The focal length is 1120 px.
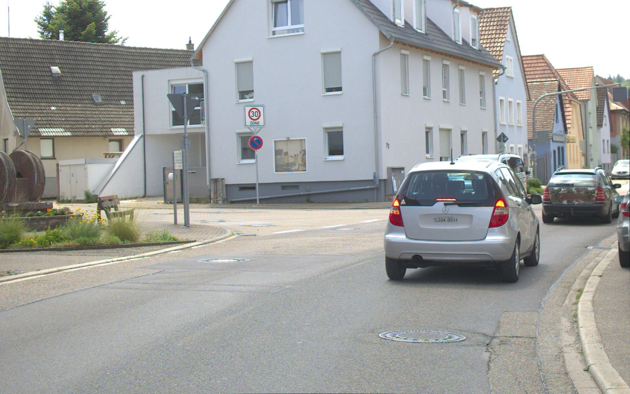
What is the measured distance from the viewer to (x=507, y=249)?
14.1m

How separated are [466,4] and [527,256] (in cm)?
4053

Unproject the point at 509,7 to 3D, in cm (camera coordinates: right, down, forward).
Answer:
(1094, -1026, 6274)

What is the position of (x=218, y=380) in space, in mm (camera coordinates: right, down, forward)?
(-684, 1347, 8126)

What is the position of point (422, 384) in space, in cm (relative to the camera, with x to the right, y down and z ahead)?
(78, 136, 805)

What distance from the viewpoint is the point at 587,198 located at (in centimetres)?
2782

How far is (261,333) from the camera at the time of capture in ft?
34.2

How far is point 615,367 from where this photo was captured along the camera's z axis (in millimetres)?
8699

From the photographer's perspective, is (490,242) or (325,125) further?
(325,125)

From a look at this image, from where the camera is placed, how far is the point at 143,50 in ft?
236

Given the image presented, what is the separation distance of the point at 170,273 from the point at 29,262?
9.57ft

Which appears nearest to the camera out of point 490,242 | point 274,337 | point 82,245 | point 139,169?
point 274,337

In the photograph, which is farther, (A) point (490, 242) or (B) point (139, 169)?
(B) point (139, 169)

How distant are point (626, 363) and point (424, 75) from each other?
39575mm

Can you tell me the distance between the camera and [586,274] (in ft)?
52.6

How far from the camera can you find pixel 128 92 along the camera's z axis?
226 ft

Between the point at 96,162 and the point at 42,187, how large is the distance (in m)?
29.7

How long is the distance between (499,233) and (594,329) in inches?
142

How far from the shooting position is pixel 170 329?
35.3ft

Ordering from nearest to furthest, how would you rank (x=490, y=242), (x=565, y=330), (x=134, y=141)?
(x=565, y=330), (x=490, y=242), (x=134, y=141)

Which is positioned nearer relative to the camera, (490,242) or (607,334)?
(607,334)

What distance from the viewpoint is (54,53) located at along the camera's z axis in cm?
6755

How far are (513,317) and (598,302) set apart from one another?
161 centimetres
